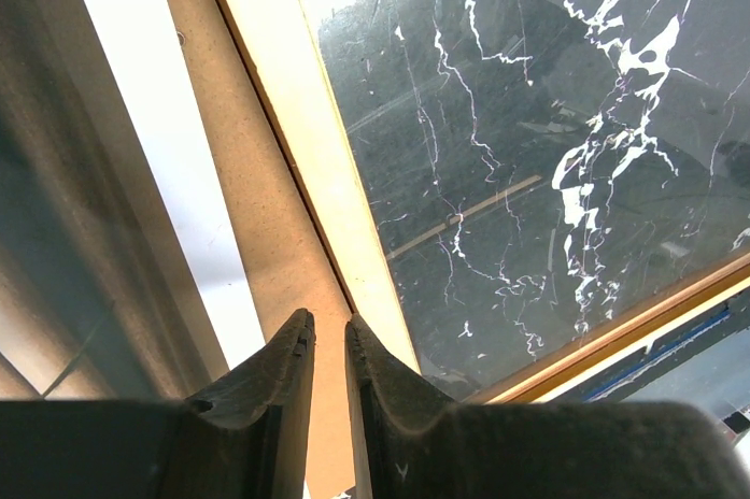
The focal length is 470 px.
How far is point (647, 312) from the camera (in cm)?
31.6
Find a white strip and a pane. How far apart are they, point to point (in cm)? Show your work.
White strip: pixel (136, 27), depth ≈ 10.5 cm
Pane: pixel (572, 129), depth ≈ 18.8 cm
Gap in the image plane ≈ 14.2 cm
Depth gap = 18.8 - 10.5 = 8.3 cm
Total distance = √(gap in the image plane² + depth gap²) = √(14.2² + 8.3²) = 16.4 cm
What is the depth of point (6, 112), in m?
0.106
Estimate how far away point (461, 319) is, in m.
0.245
